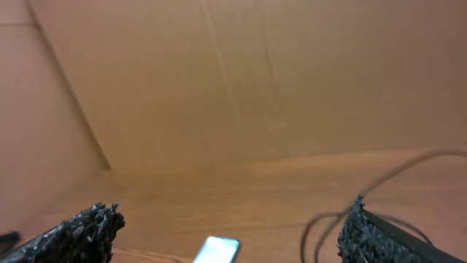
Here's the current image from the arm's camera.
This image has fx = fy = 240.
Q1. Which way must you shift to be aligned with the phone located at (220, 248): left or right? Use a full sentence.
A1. Relative to the end effector, the phone located at (220, 248) falls on the left.

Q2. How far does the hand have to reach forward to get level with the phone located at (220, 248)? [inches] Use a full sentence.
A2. The forward offset of the phone located at (220, 248) from the gripper's fingertips along the tool axis is 10 inches.

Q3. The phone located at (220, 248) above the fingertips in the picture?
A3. No.

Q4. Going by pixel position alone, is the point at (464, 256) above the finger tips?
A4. No.

